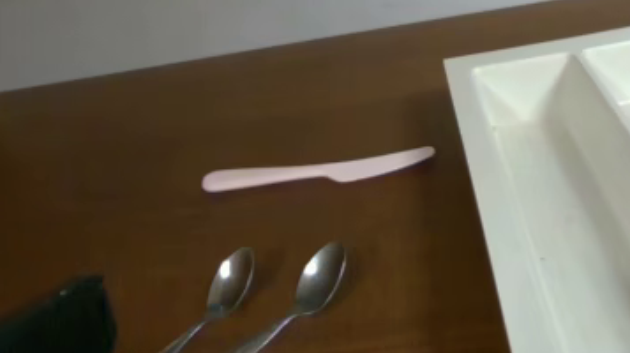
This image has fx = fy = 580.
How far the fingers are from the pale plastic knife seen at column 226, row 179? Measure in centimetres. 36.0 centimetres
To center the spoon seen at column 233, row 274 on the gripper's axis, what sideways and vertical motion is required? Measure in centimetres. 8.9 centimetres left, 16.5 centimetres down
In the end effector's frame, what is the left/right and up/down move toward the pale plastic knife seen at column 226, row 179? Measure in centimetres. 12.1 centimetres left, 17.2 centimetres down
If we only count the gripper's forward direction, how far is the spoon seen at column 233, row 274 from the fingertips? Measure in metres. 0.183 metres
